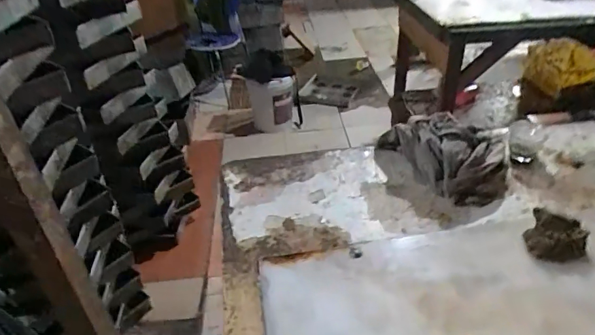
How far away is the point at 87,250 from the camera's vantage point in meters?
1.543

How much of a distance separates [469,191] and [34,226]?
1015 mm

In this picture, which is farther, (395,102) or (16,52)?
(395,102)

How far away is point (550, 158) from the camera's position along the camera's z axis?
0.976m

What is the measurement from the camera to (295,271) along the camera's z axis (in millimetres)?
735

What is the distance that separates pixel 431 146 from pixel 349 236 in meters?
0.273

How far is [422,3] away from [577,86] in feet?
3.322

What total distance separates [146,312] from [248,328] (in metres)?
1.316

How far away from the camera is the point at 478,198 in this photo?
2.798ft

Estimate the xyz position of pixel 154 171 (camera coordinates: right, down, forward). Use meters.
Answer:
(-0.640, 0.016, 1.970)

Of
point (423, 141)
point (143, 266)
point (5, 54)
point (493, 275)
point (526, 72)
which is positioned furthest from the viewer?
point (526, 72)

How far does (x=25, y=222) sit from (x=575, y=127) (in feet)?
4.467

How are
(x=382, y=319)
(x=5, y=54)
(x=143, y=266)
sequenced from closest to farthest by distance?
(x=382, y=319)
(x=5, y=54)
(x=143, y=266)

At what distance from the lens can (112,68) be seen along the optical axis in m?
1.823

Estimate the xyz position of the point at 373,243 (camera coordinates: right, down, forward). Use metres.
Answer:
(0.138, 0.136, 0.794)

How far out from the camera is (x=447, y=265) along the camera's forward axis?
740 millimetres

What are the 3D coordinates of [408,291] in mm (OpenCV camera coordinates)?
(175, 196, 694)

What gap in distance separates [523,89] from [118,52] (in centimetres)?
220.8

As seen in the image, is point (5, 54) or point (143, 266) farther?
point (143, 266)

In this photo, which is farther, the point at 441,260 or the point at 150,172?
the point at 150,172

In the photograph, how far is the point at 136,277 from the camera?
68.07 inches

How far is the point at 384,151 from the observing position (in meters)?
1.010

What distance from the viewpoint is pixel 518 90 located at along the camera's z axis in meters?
2.556
